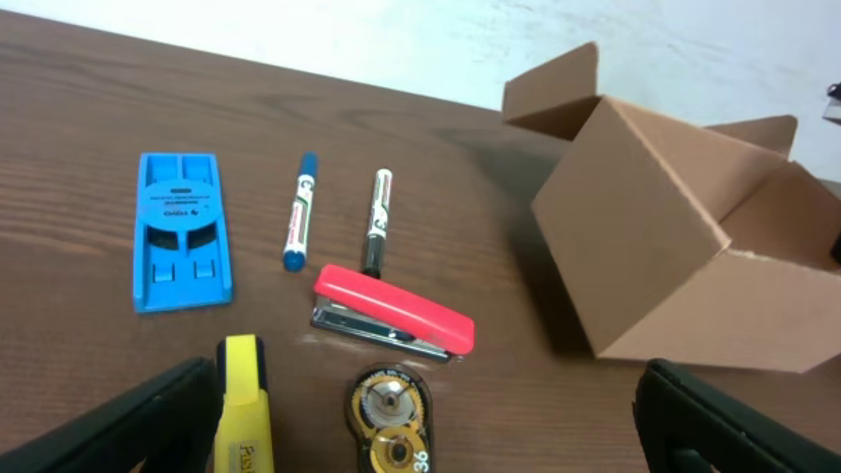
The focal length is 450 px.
Does the yellow highlighter appear on the right-hand side relative to the gripper? Write 1 for yes and 0 for no.

0

left or right of the jaws: the blue case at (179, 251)

left

Looking through the wrist camera, do I go up or down to face the yellow highlighter head-on?

down

Depth reading at the yellow highlighter?

approx. 0.205 metres

